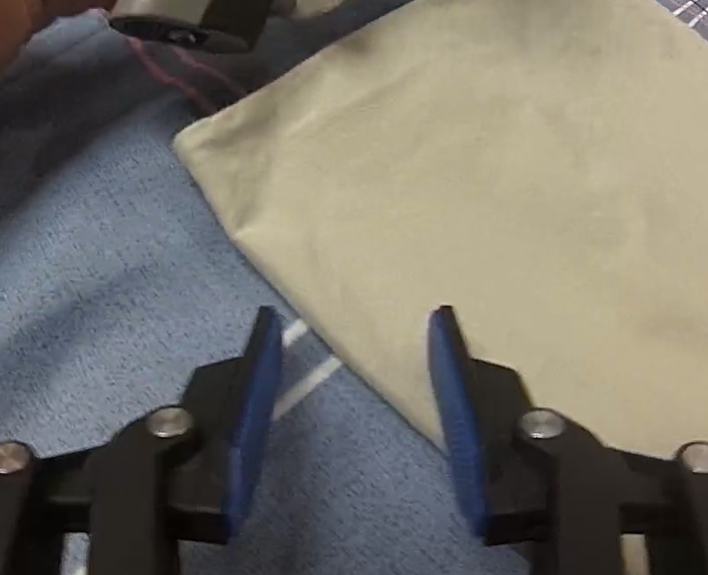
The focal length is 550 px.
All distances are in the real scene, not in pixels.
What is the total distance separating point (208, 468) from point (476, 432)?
0.139 feet

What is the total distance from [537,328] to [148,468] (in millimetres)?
108

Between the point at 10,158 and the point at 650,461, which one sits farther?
the point at 10,158

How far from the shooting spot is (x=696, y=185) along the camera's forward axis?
7.27 inches

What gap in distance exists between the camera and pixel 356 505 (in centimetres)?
11.9

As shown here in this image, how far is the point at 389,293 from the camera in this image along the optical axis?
0.14 meters

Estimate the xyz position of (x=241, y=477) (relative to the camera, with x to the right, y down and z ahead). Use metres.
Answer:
(-0.017, 0.030, 0.079)

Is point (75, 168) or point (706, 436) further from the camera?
point (75, 168)

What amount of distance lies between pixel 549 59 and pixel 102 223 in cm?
17.7

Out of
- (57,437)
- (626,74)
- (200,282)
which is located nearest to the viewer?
(57,437)

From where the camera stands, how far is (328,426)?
128mm

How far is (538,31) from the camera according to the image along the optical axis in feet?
0.66

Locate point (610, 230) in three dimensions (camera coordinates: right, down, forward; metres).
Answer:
(0.083, -0.016, 0.161)

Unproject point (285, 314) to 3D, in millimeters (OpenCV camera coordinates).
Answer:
(-18, 7, 142)

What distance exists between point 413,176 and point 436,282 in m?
0.03

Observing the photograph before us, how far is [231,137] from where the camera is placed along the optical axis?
0.494ft

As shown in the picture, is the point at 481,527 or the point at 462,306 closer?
the point at 481,527

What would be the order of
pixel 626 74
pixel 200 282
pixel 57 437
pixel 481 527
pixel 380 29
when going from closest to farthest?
pixel 481 527, pixel 57 437, pixel 200 282, pixel 380 29, pixel 626 74

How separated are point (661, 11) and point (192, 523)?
328 millimetres

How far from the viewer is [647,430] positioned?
13.4 cm

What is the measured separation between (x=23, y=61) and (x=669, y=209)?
0.26 meters

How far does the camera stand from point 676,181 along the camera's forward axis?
0.18 metres

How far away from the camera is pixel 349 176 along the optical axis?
15.5cm
